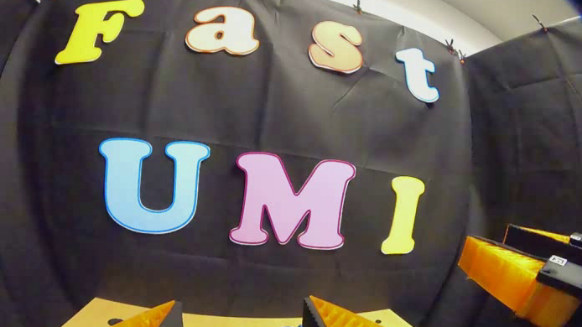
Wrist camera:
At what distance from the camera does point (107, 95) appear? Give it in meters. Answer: ~0.656 meters
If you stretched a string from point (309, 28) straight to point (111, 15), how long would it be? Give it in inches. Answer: ~28.8 inches
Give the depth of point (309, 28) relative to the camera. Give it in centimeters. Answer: ~85.5 centimeters
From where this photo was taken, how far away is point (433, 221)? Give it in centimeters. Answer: ~89.6 centimeters
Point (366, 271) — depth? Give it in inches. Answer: ~32.6 inches
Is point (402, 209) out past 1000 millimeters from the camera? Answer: no
